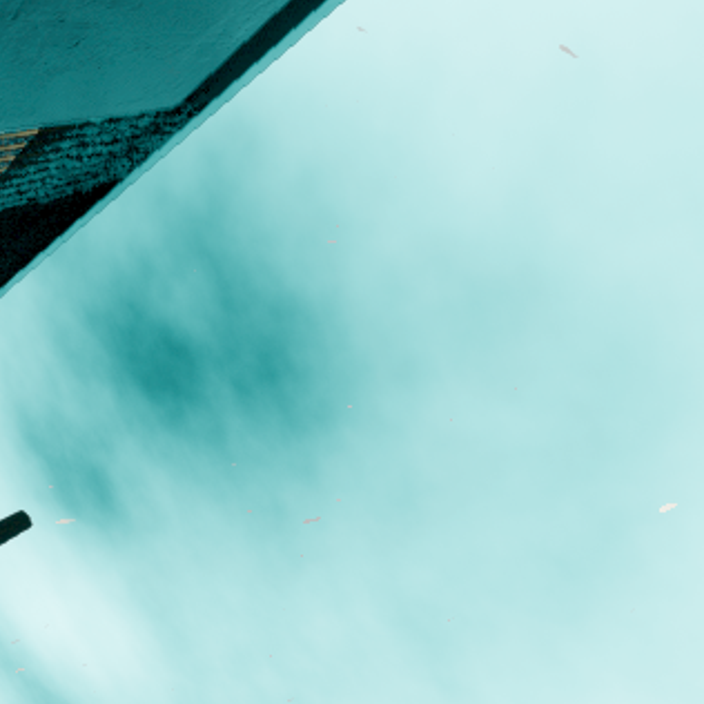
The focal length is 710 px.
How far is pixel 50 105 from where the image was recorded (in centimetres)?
159

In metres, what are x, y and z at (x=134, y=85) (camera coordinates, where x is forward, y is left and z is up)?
(1.72, 0.50, 0.57)

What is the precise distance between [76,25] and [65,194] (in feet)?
3.59

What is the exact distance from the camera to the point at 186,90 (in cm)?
191

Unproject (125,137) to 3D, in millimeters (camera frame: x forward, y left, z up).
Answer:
(2121, 647, 575)

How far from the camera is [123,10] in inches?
54.3

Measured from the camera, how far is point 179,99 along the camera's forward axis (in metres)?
1.95

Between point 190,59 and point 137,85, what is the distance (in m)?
0.14

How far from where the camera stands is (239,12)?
164 centimetres

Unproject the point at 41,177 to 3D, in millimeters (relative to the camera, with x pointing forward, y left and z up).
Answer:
(2382, 1012, 531)

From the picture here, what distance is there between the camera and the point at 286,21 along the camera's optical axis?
1.74 m

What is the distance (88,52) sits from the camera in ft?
4.78

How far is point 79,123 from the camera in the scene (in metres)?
2.21

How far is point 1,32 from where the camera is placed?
1.24 meters
